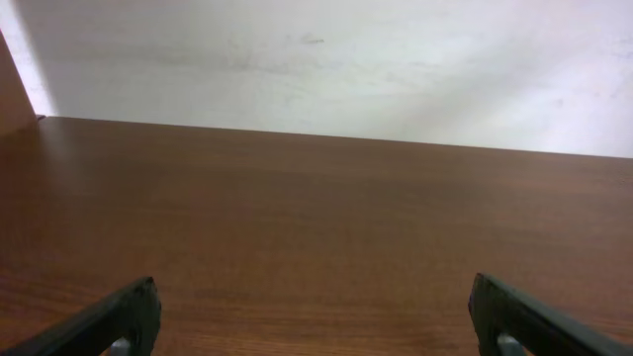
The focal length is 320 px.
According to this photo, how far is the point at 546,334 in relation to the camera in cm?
6.5

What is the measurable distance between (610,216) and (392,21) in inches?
16.96

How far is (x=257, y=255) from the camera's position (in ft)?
1.124

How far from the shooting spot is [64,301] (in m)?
0.279

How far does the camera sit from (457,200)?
0.458 metres

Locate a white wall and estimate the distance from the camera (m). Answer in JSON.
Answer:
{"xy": [326, 59], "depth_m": 0.558}

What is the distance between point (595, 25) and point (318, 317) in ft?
2.040

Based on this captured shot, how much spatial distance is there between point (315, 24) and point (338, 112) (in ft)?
0.515

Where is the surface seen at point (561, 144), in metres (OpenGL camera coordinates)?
(0.470, 0.066, -0.615)

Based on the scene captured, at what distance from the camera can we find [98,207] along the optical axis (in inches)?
15.66

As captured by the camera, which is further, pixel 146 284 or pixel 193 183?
pixel 193 183

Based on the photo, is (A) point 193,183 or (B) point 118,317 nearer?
(B) point 118,317

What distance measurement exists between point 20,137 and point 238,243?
1.617ft

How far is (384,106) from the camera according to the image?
1.950 ft

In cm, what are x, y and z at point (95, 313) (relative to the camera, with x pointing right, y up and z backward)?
(-4.9, -3.0, -6.9)

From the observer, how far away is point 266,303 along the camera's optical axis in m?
0.291

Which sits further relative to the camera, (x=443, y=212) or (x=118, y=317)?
(x=443, y=212)

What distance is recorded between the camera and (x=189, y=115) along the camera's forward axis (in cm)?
62.4
